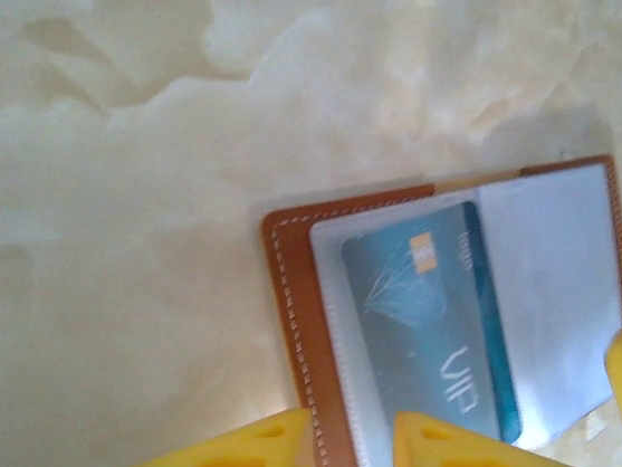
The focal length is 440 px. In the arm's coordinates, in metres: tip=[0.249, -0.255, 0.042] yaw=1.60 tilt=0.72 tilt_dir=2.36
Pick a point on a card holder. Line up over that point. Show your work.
Card holder: pixel (288, 314)
Going straight down, the gripper lands at: (302, 404)
Offset right in the picture ~ -0.003 m
Offset up in the picture ~ 0.024 m
Picture right, in the arm's axes = (cos(yaw), sin(yaw)) = (cos(1.60), sin(1.60)) = (-0.029, 1.000)
Picture up, in the arm's axes = (-sin(yaw), cos(yaw)) = (-1.000, -0.029)
Move = offset right * picture right + offset up * picture up = -0.003 * (-0.029, 1.000) + 0.024 * (-1.000, -0.029) = (-0.024, -0.004) m
New position = tip + move = (0.249, -0.255) + (-0.024, -0.004) = (0.225, -0.259) m
Distance to move = sqrt((-0.024)**2 + (-0.004)**2) = 0.024 m
Lined up before moving (within 0.02 m)? 0.024 >= 0.02, so no
